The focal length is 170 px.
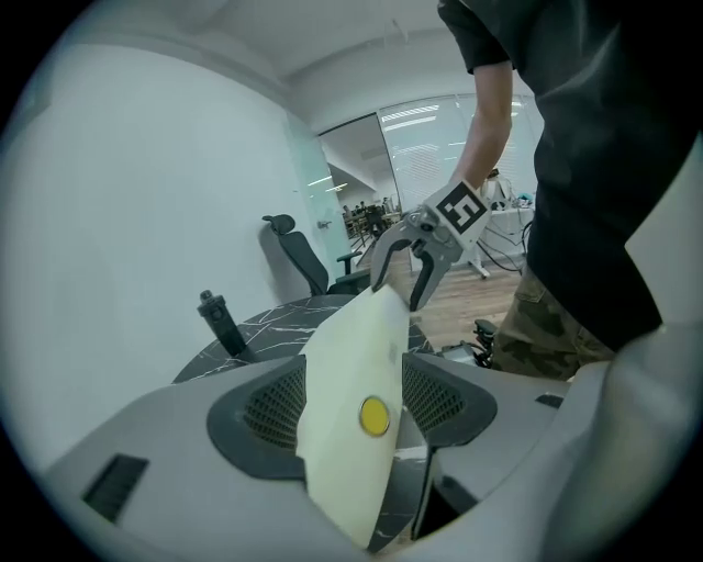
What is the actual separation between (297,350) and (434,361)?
16.37 inches

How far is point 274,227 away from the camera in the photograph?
1.077 meters

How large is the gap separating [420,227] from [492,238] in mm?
2293

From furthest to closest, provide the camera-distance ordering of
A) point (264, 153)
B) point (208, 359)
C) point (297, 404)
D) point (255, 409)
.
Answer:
point (264, 153), point (208, 359), point (297, 404), point (255, 409)

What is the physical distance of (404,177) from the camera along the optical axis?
78.36 inches

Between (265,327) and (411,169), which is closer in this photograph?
(265,327)

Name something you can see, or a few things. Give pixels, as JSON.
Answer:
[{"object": "small yellow dot sticker", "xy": [376, 415]}]

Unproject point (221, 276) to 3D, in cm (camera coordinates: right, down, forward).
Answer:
(-72.9, -1.2, 78.7)

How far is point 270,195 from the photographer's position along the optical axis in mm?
1192

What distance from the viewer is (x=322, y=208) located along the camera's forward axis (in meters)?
1.960

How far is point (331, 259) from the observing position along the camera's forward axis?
77.78 inches

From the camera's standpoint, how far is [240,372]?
0.055m

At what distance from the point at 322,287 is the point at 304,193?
1.138 m

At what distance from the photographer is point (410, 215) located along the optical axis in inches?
8.64

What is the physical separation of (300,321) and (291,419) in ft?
1.683

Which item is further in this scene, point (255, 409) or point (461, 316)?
point (461, 316)

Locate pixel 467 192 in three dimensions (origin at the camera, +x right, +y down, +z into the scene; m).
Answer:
(0.148, -0.110, 0.173)

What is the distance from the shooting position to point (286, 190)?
1.378 meters
